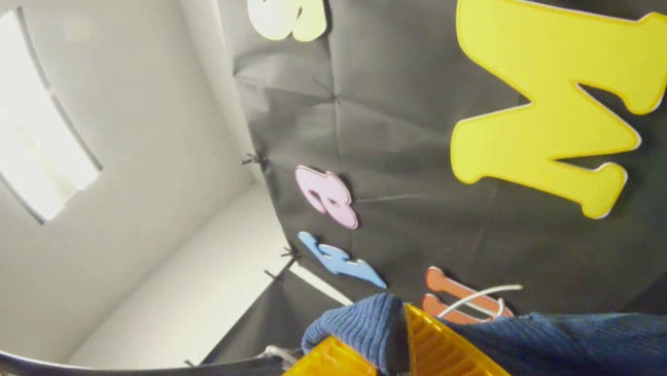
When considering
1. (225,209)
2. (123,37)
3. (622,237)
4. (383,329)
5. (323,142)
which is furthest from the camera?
(225,209)

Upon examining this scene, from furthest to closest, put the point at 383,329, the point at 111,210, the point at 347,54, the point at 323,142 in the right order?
the point at 111,210, the point at 323,142, the point at 347,54, the point at 383,329

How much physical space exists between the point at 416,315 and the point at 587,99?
1.213ft

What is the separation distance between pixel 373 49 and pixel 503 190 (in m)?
0.35

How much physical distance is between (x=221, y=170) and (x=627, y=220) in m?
2.33

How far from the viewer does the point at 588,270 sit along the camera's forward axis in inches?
17.08

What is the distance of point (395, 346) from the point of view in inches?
4.13

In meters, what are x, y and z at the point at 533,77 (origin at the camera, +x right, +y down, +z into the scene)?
(0.246, -0.157, 0.336)

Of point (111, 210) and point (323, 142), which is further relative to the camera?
point (111, 210)

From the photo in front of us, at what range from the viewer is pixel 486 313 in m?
0.68

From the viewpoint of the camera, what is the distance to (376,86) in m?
0.57

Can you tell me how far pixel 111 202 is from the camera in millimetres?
1711

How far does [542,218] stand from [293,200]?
787 mm

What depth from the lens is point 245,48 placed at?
2.657ft

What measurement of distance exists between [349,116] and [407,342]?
23.88 inches

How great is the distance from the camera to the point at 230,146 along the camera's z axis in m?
2.31

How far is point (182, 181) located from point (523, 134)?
2.14 meters

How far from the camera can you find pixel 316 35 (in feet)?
1.99

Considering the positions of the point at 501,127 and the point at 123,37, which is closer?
the point at 501,127

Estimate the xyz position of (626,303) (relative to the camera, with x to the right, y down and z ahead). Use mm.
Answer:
(528, 261, 398)

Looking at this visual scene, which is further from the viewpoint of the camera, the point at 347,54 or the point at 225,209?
the point at 225,209

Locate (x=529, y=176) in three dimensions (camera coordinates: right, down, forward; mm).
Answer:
(288, -17, 426)

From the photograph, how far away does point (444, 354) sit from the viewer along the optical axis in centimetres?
9.7
